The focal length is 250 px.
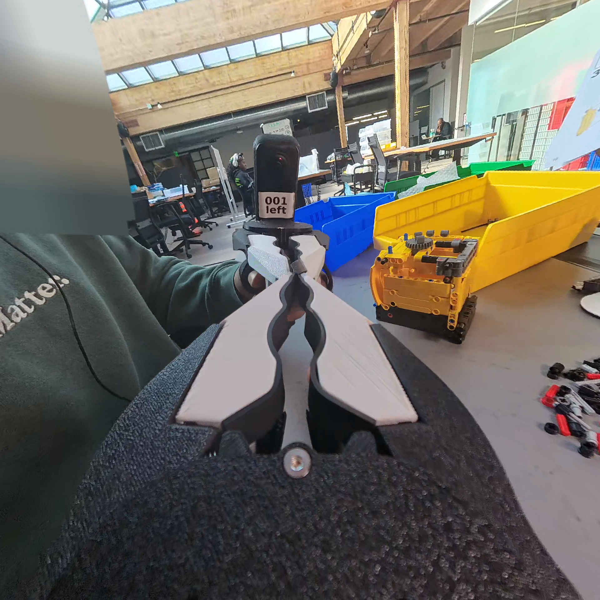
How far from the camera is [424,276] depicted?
287 mm

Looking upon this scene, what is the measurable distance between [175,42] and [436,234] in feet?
17.947

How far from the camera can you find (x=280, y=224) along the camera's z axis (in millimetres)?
264

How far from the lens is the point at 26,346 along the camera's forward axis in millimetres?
173

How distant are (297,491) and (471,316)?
31.3cm

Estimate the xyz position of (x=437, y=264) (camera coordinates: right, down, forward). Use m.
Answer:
(0.138, -0.036, 0.254)

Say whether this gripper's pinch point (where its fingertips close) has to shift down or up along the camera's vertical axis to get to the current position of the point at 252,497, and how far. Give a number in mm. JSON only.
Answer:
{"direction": "down", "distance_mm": 51}

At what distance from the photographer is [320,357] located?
8.2cm

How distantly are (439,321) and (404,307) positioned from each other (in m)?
0.040

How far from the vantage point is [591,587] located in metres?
0.123

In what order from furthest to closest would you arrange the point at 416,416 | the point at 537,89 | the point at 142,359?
the point at 537,89 → the point at 142,359 → the point at 416,416

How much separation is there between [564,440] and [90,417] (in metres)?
0.344

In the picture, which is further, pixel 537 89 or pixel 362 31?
pixel 362 31

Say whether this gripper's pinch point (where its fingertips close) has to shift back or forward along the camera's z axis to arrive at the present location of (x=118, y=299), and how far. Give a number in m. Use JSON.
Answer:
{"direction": "forward", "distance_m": 0.125}

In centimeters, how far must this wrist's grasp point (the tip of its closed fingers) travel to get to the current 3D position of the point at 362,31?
706.6

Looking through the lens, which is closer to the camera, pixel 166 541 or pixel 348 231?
pixel 166 541

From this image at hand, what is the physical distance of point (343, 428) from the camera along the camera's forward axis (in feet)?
0.230

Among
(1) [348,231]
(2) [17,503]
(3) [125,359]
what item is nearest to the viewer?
(2) [17,503]

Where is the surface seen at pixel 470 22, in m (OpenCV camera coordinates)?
(2.771, -4.500, 4.085)

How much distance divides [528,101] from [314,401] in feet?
19.238

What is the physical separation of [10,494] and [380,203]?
0.635 m

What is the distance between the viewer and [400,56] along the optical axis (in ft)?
13.751

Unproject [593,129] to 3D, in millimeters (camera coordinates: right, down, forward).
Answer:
(281, -163, 242)

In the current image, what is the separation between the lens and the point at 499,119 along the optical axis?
4282 millimetres

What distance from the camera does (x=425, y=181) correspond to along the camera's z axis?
0.595m

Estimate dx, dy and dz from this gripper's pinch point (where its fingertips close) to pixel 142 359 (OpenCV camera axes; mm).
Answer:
(-164, 77, 109)

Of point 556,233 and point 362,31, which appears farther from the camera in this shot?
point 362,31
